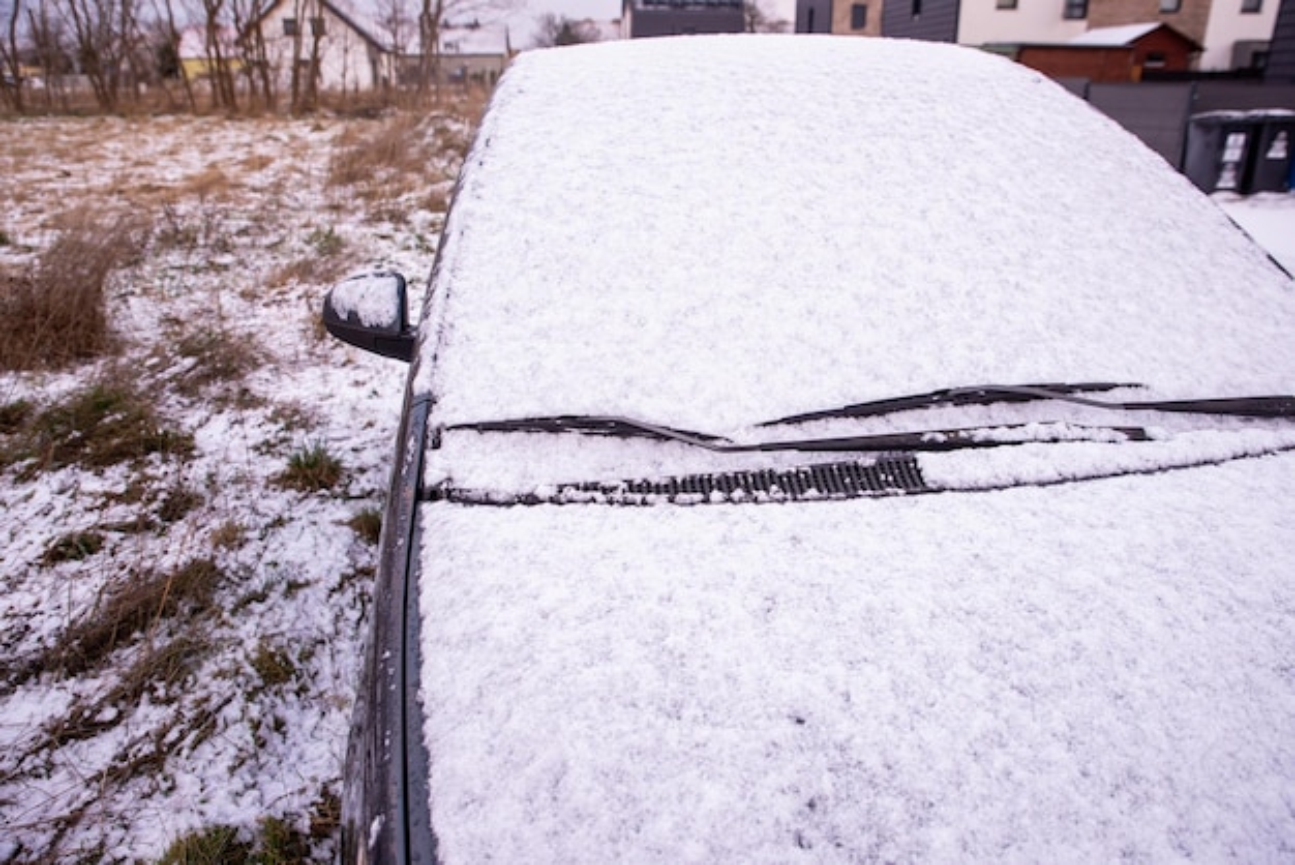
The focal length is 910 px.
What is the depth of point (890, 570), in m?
0.919
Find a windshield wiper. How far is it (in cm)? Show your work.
Location: (830, 445)
Opposite edges: (445, 427), (1147, 439)
Apparent size = √((1147 - 445)² + (439 - 427)²) = 702 px
Real size ≈ 78.0 cm
Depth = focal length · real size / apparent size = 910 · 78.0 / 702 = 101.1 cm
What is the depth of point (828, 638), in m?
0.887
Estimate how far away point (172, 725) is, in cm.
119.1
